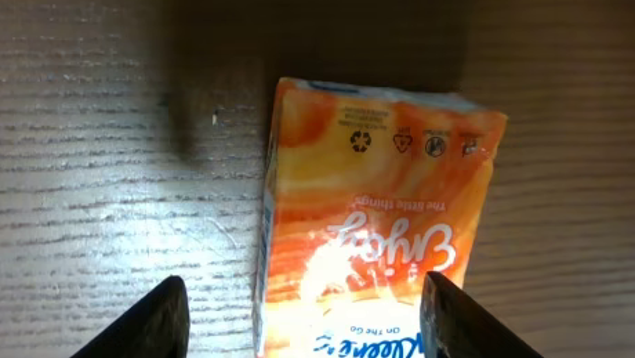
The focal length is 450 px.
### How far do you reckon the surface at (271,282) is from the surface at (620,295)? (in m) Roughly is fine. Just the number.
0.14

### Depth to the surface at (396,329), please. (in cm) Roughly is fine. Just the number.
12

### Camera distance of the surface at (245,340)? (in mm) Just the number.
145

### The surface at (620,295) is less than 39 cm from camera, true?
Yes.

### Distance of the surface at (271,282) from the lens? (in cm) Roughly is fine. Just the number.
11

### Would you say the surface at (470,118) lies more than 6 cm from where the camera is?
Yes.

